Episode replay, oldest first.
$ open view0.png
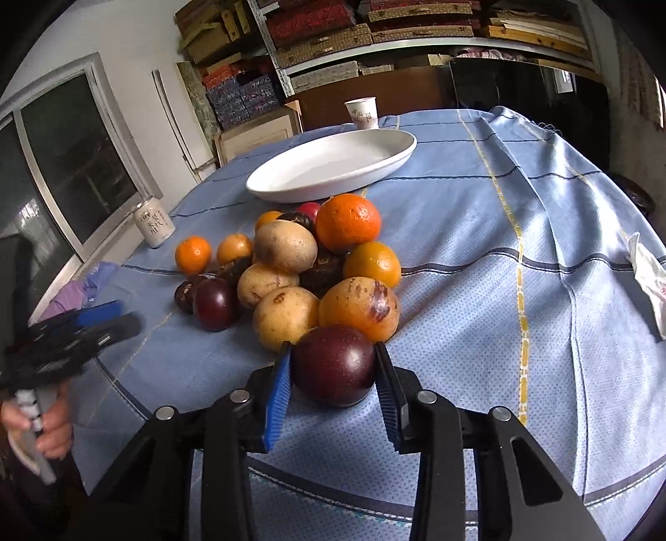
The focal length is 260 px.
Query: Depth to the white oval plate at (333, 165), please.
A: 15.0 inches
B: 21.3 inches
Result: A: 15.0 inches
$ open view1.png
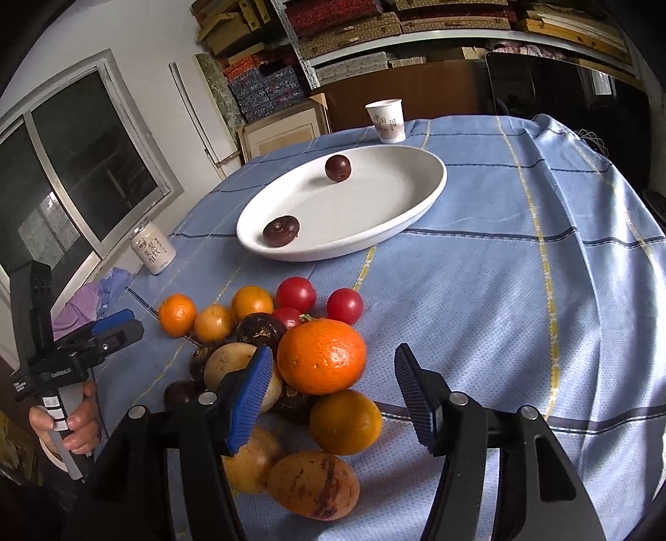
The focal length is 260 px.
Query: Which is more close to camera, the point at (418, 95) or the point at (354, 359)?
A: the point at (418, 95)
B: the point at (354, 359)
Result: B: the point at (354, 359)
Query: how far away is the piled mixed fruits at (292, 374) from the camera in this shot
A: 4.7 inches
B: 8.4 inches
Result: A: 4.7 inches
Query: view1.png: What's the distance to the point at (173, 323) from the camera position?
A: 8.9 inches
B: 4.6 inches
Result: A: 8.9 inches
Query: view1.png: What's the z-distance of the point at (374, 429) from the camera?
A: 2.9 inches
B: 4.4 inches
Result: B: 4.4 inches
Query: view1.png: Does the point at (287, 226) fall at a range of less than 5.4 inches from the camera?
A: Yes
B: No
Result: B: No
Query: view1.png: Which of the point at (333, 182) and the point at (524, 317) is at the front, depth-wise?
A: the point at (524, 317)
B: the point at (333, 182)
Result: A: the point at (524, 317)
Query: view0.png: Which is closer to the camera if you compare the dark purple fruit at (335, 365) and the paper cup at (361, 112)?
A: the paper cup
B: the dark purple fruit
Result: B: the dark purple fruit
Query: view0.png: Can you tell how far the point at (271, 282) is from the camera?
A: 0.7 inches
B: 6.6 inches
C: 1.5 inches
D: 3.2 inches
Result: B: 6.6 inches
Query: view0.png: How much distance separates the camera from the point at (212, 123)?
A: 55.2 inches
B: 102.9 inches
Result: A: 55.2 inches
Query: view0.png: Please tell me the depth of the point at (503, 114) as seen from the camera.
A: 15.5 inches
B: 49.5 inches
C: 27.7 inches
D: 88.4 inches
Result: A: 15.5 inches
